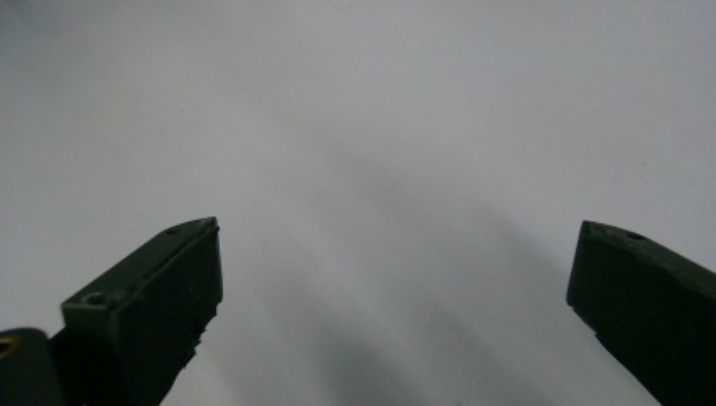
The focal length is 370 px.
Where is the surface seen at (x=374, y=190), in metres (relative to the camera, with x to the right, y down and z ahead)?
(0.007, -0.005, 0.162)

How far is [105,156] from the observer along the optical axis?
0.599 feet

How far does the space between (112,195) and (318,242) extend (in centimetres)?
10.2

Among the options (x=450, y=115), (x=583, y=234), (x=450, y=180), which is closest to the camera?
(x=583, y=234)

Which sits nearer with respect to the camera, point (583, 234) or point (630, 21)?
point (583, 234)

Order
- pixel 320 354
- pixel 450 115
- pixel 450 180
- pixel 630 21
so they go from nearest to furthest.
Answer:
pixel 320 354, pixel 450 180, pixel 450 115, pixel 630 21

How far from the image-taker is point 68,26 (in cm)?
24.7

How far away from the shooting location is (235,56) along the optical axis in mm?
218

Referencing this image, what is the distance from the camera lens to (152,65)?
218mm

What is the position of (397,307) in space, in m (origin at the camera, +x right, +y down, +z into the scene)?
(0.015, 0.038, 0.135)

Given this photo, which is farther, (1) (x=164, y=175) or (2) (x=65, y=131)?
(2) (x=65, y=131)

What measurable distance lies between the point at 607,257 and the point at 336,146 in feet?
0.402

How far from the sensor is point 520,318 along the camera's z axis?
0.130 meters

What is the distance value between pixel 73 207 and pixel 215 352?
0.334 ft

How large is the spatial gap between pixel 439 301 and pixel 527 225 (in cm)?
4.9

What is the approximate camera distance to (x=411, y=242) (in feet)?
0.484

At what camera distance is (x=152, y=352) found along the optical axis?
6.3 cm

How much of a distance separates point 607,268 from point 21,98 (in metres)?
0.290

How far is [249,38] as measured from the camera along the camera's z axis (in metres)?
0.226

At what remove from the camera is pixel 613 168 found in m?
0.161

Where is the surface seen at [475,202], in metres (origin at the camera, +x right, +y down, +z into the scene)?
(0.050, 0.000, 0.156)

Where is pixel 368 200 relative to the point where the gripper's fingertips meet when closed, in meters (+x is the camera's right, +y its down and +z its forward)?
(-0.004, -0.008, 0.047)

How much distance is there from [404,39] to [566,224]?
13.8 cm

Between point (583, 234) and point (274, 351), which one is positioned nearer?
point (583, 234)

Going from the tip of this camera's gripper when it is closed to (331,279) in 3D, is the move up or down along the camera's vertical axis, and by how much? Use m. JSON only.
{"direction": "down", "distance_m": 0.023}

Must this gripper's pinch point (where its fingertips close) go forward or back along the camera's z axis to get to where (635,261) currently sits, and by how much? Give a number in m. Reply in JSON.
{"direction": "back", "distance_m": 0.040}

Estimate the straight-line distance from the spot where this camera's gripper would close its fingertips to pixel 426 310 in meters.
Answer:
0.042
